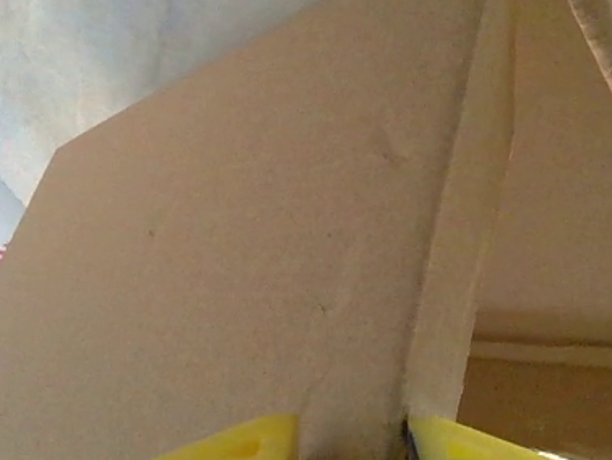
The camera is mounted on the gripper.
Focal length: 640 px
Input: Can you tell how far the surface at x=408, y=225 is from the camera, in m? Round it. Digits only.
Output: 0.12
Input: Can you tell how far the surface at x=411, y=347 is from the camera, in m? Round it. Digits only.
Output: 0.10
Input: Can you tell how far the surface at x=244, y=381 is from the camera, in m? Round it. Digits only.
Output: 0.13
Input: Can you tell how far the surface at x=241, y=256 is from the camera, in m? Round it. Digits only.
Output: 0.15
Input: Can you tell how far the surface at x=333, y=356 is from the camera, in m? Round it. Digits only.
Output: 0.11
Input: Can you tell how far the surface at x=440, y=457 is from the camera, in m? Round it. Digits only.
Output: 0.08
